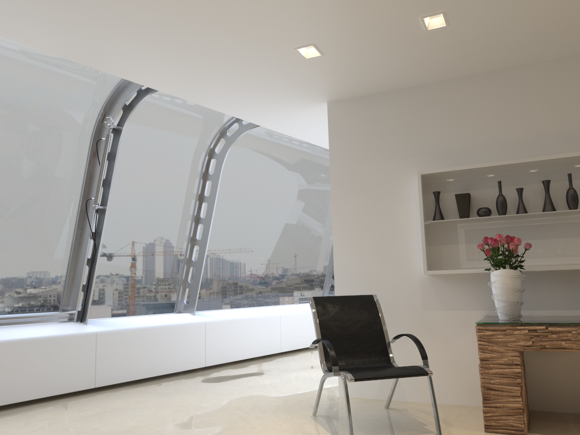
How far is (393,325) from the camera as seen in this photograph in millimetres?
4607

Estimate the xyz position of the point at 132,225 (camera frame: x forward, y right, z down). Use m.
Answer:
(6.06, -1.90, 0.09)

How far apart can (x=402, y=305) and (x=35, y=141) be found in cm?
393

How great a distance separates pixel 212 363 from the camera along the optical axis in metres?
6.55

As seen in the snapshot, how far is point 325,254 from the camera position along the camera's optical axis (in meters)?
9.35

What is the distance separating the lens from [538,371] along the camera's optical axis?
4.07 metres

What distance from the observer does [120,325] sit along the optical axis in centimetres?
568

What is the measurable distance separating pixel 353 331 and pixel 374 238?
1009 millimetres

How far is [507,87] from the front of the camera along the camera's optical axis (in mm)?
4414

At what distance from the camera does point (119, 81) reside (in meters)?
5.21

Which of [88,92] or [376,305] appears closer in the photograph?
[376,305]

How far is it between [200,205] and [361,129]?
8.96 feet

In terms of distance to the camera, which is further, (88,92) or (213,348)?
(213,348)

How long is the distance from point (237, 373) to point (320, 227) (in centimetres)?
357

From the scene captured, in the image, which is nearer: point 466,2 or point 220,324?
point 466,2

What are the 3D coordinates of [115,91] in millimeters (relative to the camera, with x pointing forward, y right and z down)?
(5273, -1834, -1323)

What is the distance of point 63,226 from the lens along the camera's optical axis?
5410 millimetres

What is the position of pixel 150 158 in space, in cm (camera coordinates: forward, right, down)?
(609, -169, -71)

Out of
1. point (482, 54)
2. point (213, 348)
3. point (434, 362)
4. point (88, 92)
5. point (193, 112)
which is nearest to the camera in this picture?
point (482, 54)

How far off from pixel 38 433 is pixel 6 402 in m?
1.02

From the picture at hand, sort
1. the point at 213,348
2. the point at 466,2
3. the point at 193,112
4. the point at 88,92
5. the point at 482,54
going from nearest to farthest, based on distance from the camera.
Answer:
the point at 466,2, the point at 482,54, the point at 88,92, the point at 193,112, the point at 213,348

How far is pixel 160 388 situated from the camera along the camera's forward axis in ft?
17.7

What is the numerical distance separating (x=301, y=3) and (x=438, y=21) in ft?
3.38
